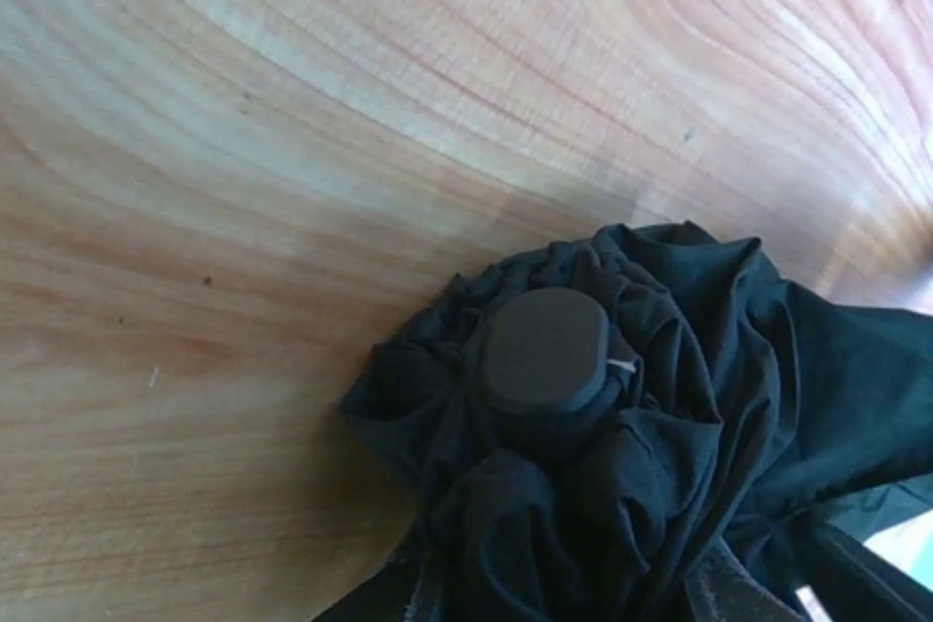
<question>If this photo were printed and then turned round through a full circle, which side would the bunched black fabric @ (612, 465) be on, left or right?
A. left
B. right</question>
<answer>B.</answer>
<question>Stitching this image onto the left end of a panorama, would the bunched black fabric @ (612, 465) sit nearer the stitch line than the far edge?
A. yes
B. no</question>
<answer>A.</answer>
